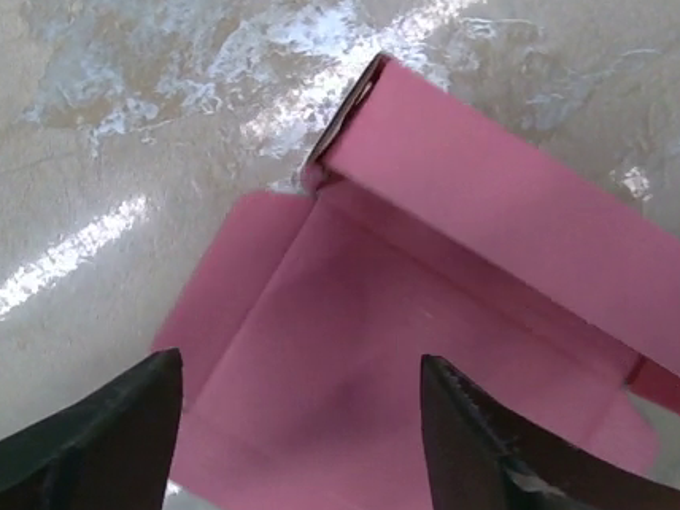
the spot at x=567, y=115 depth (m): 0.195
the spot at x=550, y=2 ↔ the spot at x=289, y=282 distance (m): 0.118
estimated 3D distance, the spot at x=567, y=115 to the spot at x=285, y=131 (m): 0.088
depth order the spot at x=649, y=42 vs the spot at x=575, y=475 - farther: spot at x=649, y=42
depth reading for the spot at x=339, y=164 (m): 0.115
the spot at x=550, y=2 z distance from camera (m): 0.191
